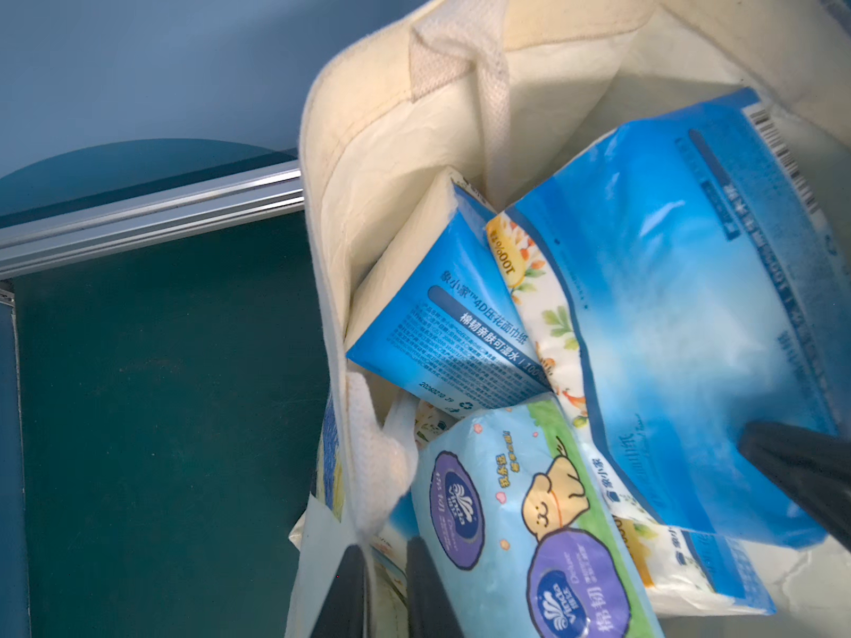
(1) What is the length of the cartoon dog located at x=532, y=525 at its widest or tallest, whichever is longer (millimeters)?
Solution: It's about 26 millimeters long.
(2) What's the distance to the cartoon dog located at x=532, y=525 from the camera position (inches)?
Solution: Depth: 5.0 inches.
